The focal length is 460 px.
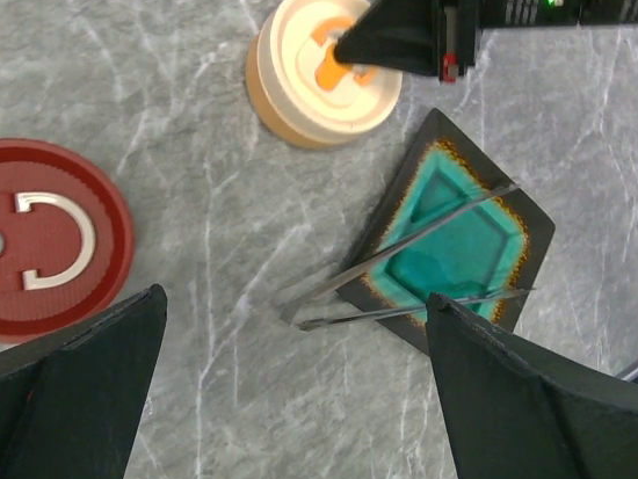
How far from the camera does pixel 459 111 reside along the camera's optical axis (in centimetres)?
48.9

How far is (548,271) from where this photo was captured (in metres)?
0.545

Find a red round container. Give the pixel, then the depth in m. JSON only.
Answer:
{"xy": [30, 238], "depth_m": 0.252}

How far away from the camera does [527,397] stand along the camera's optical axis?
0.079m

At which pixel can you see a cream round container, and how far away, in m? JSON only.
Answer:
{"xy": [320, 70], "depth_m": 0.335}

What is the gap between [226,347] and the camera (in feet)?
1.200

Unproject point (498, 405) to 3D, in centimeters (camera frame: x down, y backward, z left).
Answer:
(3.4, -9.1, -3.6)

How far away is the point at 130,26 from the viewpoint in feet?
1.119

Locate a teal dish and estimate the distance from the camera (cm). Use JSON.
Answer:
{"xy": [441, 123], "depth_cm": 44.4}

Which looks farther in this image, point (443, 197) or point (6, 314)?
point (443, 197)

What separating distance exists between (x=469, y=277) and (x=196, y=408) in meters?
0.294

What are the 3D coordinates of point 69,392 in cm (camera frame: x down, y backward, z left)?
(3.1, -9.1, 5.1)

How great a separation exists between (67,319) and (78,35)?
20.6cm

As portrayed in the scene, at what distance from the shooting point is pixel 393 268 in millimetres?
429

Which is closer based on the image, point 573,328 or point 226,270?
point 226,270

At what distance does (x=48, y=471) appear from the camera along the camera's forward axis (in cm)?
8.4

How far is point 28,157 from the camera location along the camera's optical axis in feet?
0.834

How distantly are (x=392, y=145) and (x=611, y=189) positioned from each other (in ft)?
1.182

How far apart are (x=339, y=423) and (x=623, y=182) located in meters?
0.514

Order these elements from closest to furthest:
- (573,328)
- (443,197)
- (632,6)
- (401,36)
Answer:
(632,6) < (401,36) < (443,197) < (573,328)
